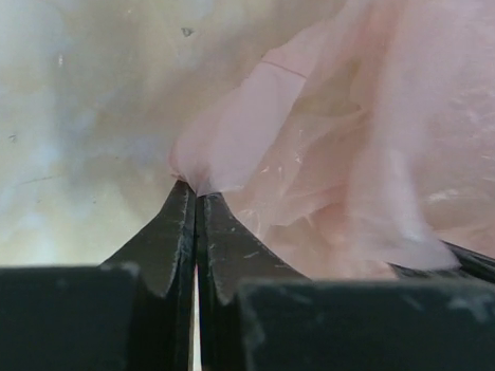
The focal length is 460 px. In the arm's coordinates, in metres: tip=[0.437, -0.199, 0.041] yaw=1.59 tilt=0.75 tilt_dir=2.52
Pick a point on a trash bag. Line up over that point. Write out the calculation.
Trash bag: at (431, 125)
Spot straight below the gripper: (174, 172)
Offset right in the image: about 0.145 m
Offset up in the image: about -0.002 m
Image right, in the arm's axes = (cos(yaw), sin(yaw)) = (cos(1.59), sin(1.59)) = (-0.019, 1.000)
Image up, in the arm's axes = (-sin(yaw), cos(yaw)) = (-1.000, -0.019)
Move = offset right * image right + offset up * image up = 0.145 * (-0.019, 1.000) + (-0.002) * (-1.000, -0.019) = (-0.001, 0.145) m
New position = tip + move = (0.437, -0.199) + (-0.001, 0.145) = (0.436, -0.054) m
Distance to move = sqrt((-0.001)^2 + 0.145^2) = 0.145 m
Lined up before moving (within 0.02 m)? 0.145 >= 0.02, so no
